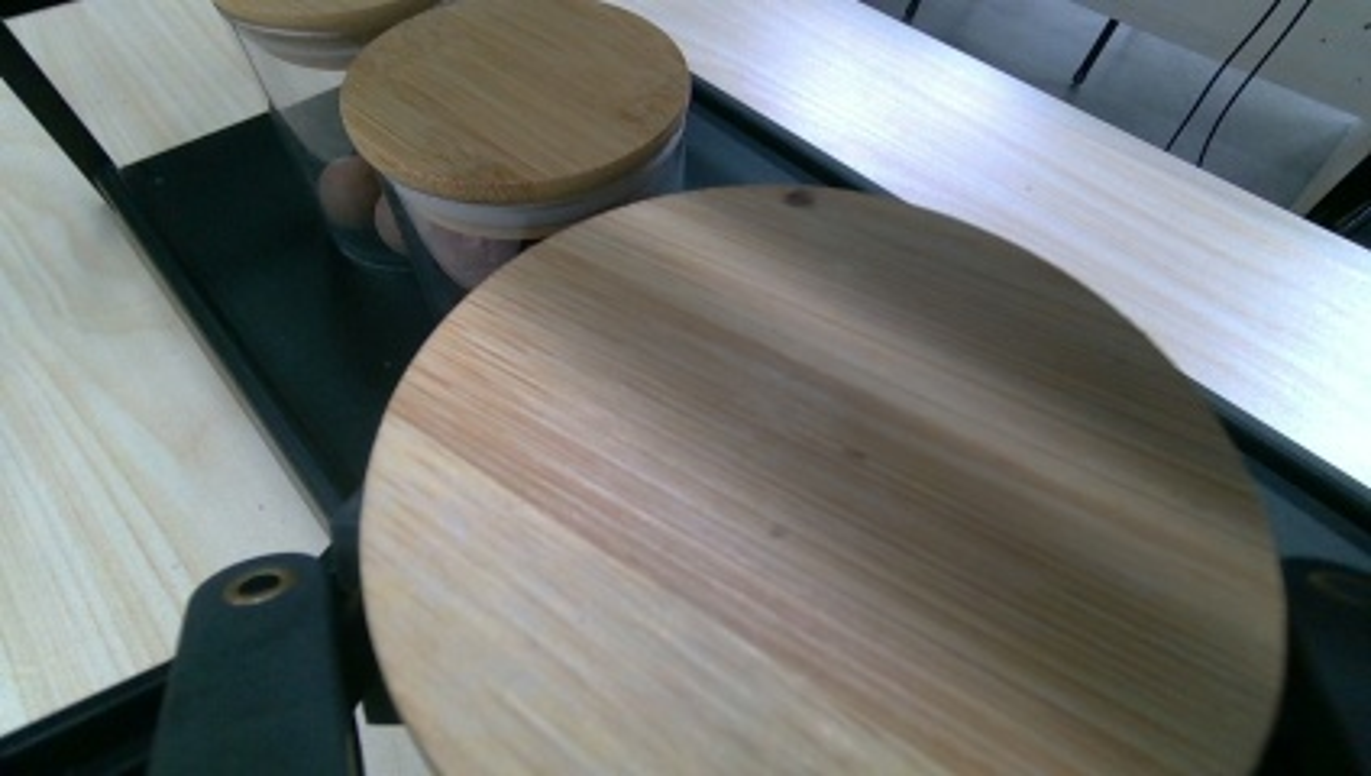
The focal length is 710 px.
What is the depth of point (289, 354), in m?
0.206
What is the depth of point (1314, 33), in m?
1.143
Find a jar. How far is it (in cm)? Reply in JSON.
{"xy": [302, 37], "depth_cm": 16.0}
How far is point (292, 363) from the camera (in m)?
0.204
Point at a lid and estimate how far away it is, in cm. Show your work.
Pixel: (515, 101)
Endpoints: (344, 101), (687, 101)
Size in the image = 687 - 344 = 343 px
Actual size ~ 6.5 cm
Depth = focal length * actual size / size in the image = 710 * 6.5 / 343 = 13.5 cm
